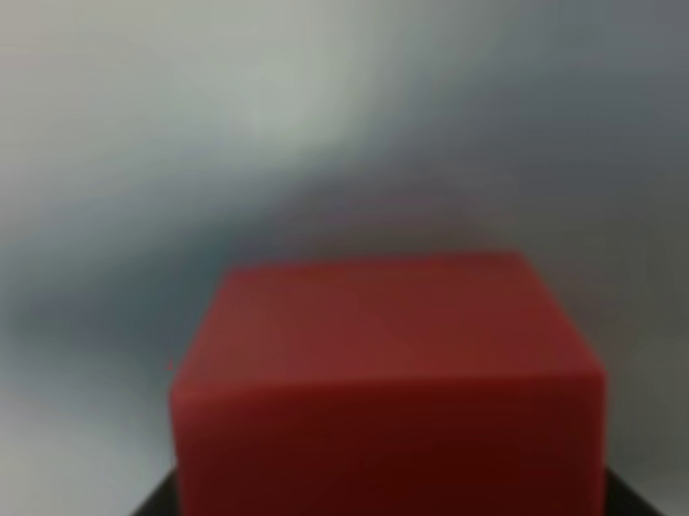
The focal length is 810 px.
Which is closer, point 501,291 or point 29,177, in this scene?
point 501,291

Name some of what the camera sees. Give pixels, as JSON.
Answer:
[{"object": "red cube", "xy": [387, 411]}]

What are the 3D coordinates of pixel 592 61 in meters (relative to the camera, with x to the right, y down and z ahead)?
(0.034, -0.027, 0.114)

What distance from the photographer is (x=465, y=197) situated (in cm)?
12.3

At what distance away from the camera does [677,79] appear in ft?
0.37

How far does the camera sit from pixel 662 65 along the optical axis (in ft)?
0.37

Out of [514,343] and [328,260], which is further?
[328,260]

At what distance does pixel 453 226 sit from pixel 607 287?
0.03 meters

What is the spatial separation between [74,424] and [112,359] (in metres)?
0.01

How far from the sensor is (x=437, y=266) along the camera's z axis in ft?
0.40

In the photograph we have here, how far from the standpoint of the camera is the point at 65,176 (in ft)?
0.43

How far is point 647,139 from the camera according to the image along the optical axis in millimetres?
116

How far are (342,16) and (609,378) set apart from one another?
6.9cm

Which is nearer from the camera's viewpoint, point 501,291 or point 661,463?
point 501,291

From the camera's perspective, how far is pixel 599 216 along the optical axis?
0.12 meters

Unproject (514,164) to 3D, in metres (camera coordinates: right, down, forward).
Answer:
(0.025, -0.014, 0.120)

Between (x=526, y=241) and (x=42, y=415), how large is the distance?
8.8 centimetres

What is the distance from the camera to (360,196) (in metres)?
0.12
